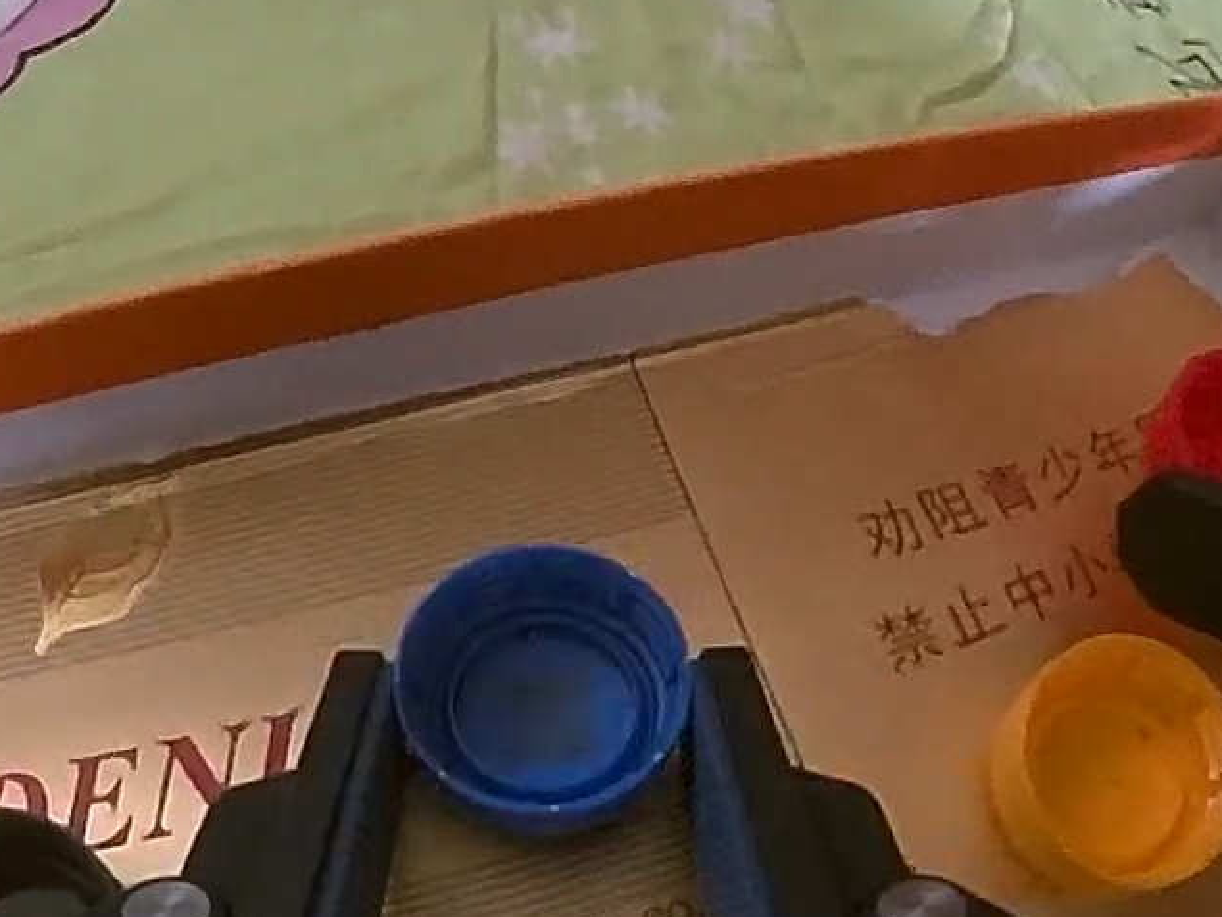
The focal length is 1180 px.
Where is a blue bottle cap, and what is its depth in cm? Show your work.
Location: (542, 671)
Edge pixels: (439, 785), (643, 581)
Span in pixels = sqrt((643 - 439)^2 + (785 - 581)^2) = 288 px
True span: about 3.1 cm
Depth = focal length * true span / span in pixels = 1180 * 3.1 / 288 = 12.7 cm
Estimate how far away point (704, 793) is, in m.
0.106
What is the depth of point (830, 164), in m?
0.138
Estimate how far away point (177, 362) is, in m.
0.130
